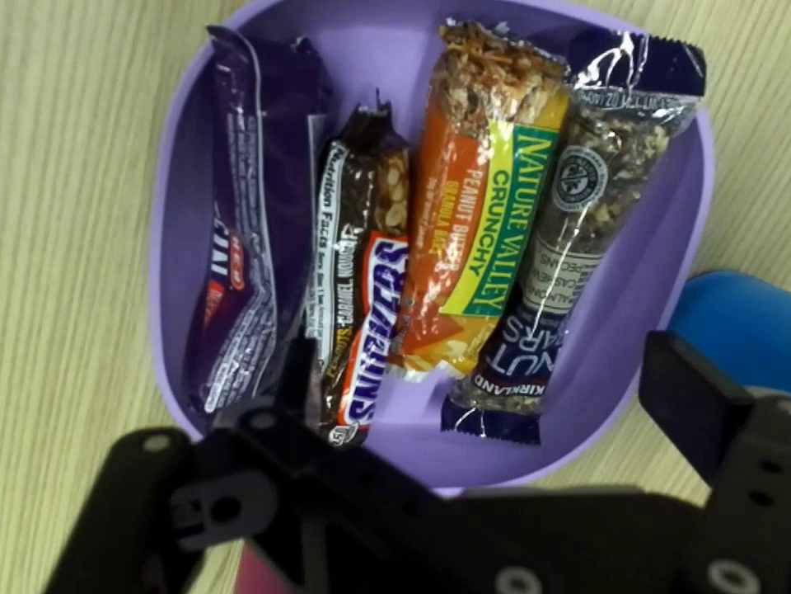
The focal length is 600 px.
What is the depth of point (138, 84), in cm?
19.9
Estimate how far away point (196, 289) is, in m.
0.21
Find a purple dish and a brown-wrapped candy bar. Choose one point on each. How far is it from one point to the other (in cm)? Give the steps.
Purple dish: at (375, 38), depth ≈ 20.1 cm
Brown-wrapped candy bar: at (360, 238), depth ≈ 20.3 cm
Difference in the image plane ≈ 6.6 cm
Depth difference = 20.3 - 20.1 = 0.2 cm
Total distance = sqrt(difference in the image plane^2 + depth difference^2) = sqrt(6.6^2 + 0.2^2) = 6.6 cm
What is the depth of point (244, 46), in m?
0.17
